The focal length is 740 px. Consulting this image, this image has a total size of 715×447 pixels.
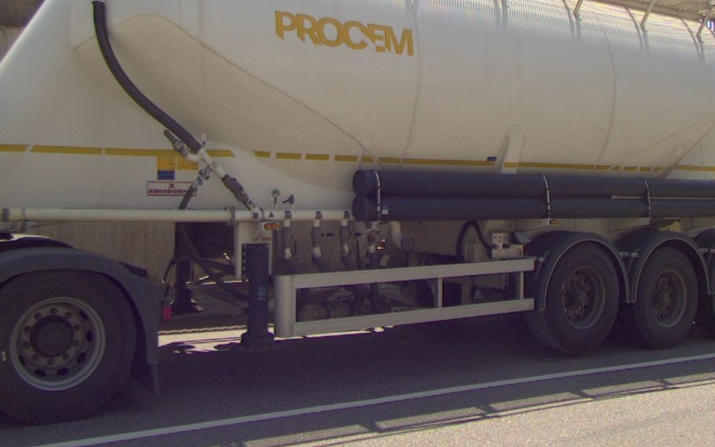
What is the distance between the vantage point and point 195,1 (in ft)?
17.8

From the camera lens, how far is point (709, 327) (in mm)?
8950

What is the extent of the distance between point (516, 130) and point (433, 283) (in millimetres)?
2902

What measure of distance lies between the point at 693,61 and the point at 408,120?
390 centimetres

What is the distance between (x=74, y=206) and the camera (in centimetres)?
530

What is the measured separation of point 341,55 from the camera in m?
5.74

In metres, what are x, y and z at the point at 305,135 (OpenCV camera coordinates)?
(-0.42, -0.69, 5.94)

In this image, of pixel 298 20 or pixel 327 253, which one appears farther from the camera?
pixel 327 253

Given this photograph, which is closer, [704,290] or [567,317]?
[567,317]

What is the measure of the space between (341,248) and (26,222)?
2453mm

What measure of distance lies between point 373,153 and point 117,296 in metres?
2.45

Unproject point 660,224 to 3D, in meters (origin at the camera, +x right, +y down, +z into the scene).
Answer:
(3.37, 0.00, 8.32)

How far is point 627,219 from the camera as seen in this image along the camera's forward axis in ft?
27.5

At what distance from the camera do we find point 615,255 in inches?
294

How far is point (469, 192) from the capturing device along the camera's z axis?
6670 millimetres

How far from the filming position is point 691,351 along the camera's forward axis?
756 centimetres

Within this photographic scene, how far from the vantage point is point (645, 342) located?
8010 mm

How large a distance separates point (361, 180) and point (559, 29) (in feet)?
8.22

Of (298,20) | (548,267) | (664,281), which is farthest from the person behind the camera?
(664,281)

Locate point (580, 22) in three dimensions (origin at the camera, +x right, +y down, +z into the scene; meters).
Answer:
(2.21, -1.92, 7.32)

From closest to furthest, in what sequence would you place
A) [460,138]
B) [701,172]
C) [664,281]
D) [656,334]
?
[460,138] → [664,281] → [656,334] → [701,172]

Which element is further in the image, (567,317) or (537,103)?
(567,317)

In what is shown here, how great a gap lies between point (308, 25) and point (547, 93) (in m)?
2.58
